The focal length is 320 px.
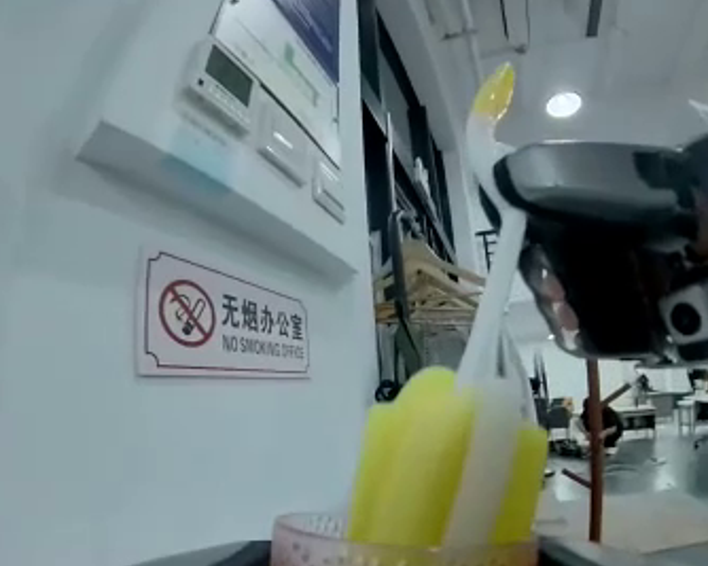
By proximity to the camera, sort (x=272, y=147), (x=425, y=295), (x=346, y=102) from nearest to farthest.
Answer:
(x=272, y=147) → (x=346, y=102) → (x=425, y=295)

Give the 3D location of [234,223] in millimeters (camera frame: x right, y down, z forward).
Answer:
(-142, -74, 390)

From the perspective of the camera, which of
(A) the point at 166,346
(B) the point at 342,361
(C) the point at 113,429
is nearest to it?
(C) the point at 113,429

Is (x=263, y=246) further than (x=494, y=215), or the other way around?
(x=263, y=246)

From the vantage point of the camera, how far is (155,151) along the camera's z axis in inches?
10.42

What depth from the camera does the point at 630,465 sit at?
241.7 centimetres

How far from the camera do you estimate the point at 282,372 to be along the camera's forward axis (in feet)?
1.343

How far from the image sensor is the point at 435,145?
193.48 inches

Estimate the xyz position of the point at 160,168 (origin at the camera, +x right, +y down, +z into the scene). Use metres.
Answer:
(-0.175, -0.111, 0.283)

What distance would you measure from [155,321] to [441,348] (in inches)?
42.13

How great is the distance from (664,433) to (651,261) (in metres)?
5.559

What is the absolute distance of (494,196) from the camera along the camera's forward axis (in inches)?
5.07

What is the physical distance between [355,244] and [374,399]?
0.288 meters

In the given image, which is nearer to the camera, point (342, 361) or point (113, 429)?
point (113, 429)

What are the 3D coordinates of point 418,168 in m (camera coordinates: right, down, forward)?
(0.501, -0.946, 2.626)

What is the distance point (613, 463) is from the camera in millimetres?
2609

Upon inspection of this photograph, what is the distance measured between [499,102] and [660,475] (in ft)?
12.940

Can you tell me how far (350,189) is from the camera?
24.73 inches

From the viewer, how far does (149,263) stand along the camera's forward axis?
0.283 meters

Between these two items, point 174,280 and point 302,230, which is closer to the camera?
point 174,280

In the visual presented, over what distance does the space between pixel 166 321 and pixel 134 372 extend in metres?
0.057

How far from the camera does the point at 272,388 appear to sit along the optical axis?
382 mm

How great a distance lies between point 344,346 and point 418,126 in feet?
13.991
